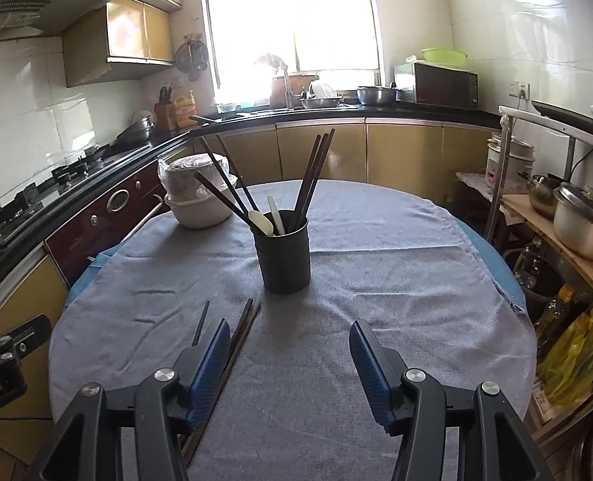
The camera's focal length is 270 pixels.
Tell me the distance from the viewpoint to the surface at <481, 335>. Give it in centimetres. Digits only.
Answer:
27.3
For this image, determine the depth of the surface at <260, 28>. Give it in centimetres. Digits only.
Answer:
137.7
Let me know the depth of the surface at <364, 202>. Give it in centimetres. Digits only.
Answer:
64.0
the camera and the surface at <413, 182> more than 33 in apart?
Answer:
Yes.
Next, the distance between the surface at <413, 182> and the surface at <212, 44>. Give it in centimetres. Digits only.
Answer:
157.4
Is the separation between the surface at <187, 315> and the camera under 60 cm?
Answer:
Yes.
